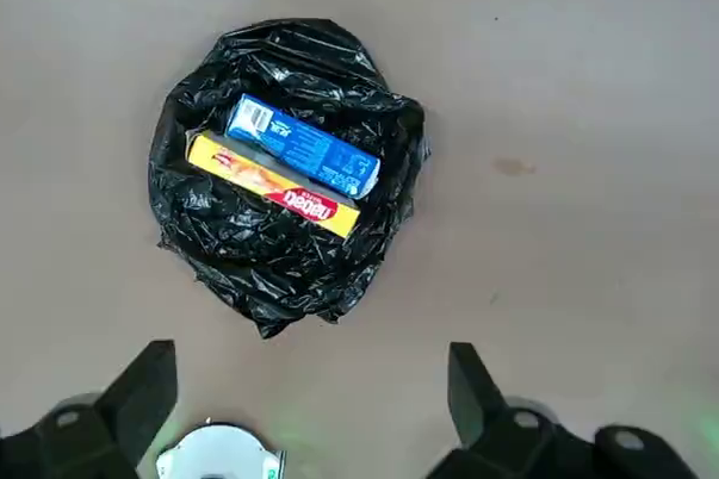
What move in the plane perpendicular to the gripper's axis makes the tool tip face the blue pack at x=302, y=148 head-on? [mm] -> Roughly 41mm left and 61mm up.
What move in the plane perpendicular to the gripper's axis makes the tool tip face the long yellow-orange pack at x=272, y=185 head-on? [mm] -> Roughly 71mm left and 21mm up.
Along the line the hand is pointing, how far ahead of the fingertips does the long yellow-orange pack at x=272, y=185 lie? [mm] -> Approximately 356mm.
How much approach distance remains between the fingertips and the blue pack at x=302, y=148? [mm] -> About 387mm.
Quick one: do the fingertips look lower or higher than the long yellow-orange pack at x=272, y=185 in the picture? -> In the picture, the fingertips appear lower than the long yellow-orange pack at x=272, y=185.
